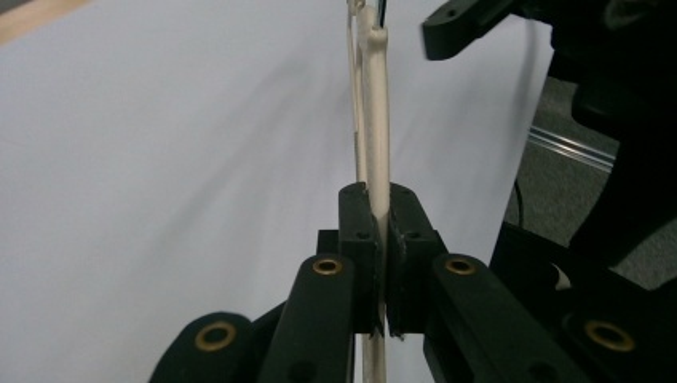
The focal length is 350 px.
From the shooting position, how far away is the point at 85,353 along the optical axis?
0.194 metres

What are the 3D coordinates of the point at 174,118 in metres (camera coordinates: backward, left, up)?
(-0.302, 0.143, 0.064)

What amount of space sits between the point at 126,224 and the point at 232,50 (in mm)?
212

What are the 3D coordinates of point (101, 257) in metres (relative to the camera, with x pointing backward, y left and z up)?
(-0.227, 0.157, -0.044)

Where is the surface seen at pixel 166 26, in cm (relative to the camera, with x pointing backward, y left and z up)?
(-38.0, 19.0, 18.3)

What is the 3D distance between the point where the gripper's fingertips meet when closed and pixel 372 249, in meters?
0.036

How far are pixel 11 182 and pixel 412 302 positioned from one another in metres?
0.315

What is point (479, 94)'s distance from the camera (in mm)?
340

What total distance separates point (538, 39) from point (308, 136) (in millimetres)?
307

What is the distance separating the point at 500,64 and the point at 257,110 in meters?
0.261

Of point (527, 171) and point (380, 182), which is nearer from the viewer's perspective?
point (380, 182)

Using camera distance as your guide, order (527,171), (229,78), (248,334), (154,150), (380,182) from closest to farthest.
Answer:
(248,334) → (380,182) → (154,150) → (229,78) → (527,171)

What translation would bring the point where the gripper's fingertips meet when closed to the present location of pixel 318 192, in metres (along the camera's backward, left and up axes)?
(-0.152, 0.025, 0.007)

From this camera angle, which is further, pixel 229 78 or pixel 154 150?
pixel 229 78

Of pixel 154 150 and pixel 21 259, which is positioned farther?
pixel 154 150

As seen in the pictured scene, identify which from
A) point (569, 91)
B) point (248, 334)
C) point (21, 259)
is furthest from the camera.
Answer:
point (569, 91)

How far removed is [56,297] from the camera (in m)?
0.211

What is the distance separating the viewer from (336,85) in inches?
13.29

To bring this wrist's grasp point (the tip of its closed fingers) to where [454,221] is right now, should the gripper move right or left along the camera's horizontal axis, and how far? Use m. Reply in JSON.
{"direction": "right", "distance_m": 0.076}

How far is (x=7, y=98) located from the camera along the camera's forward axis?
0.304 m

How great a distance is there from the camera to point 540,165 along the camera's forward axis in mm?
1153

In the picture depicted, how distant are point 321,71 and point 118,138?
193 mm

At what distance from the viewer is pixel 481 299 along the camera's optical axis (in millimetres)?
61

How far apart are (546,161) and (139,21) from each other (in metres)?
1.210

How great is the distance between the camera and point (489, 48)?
1.263 feet

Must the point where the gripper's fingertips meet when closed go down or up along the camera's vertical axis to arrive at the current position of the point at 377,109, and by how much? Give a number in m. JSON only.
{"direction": "up", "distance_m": 0.028}

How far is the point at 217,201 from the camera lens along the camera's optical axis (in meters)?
0.256
